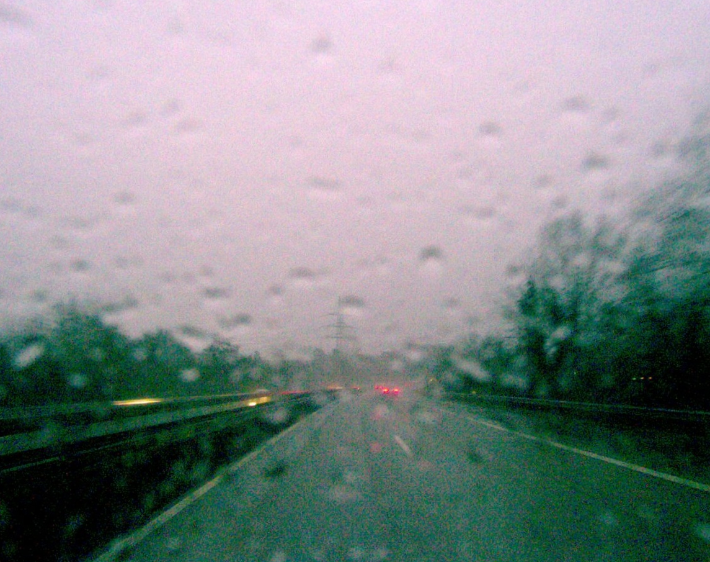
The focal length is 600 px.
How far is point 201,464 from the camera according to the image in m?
11.1

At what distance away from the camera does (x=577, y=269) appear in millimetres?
38361

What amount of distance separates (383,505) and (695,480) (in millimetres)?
5238

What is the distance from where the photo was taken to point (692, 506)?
6989mm

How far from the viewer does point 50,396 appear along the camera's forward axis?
1557 inches

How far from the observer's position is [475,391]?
161ft

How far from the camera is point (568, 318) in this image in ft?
132

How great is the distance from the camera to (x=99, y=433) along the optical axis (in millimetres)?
8835

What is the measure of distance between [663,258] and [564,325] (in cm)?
1919

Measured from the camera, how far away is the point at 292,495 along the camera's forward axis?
814 centimetres

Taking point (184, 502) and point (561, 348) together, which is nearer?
point (184, 502)

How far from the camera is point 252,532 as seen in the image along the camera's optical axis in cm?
595

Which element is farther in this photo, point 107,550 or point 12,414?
point 12,414

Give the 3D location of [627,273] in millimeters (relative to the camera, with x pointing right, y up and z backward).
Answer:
(10289, 151, -23392)

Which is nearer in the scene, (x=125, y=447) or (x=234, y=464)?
(x=125, y=447)

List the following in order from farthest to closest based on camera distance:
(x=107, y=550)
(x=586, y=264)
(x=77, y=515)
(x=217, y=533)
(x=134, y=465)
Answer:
(x=586, y=264) → (x=134, y=465) → (x=77, y=515) → (x=217, y=533) → (x=107, y=550)

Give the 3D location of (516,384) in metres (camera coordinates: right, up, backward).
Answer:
(12.64, -8.18, -47.00)

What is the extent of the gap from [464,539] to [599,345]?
33.3m

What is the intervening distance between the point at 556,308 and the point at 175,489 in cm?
3557

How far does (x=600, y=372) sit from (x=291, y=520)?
33175 millimetres

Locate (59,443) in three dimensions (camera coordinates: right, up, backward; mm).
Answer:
(-3859, -2070, -7494)

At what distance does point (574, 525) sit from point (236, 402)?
1445 centimetres

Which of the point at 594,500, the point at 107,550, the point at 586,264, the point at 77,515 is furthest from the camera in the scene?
the point at 586,264
